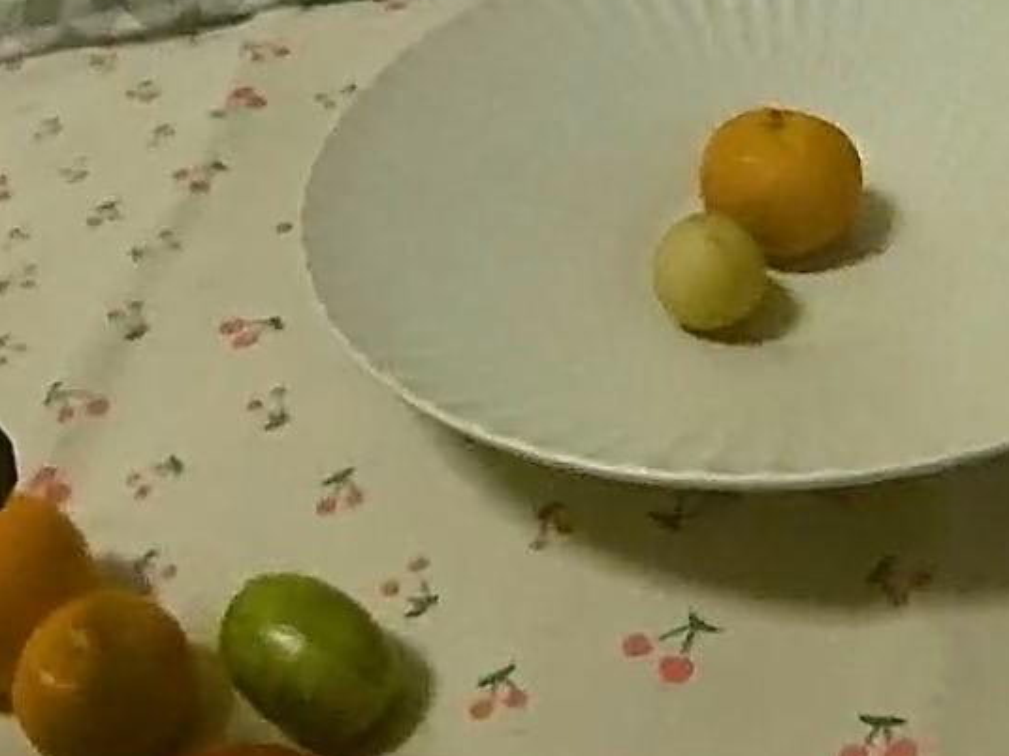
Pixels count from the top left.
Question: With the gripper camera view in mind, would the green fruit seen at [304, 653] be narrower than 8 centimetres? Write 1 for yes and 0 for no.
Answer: 1

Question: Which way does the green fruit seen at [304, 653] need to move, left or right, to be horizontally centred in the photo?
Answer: right

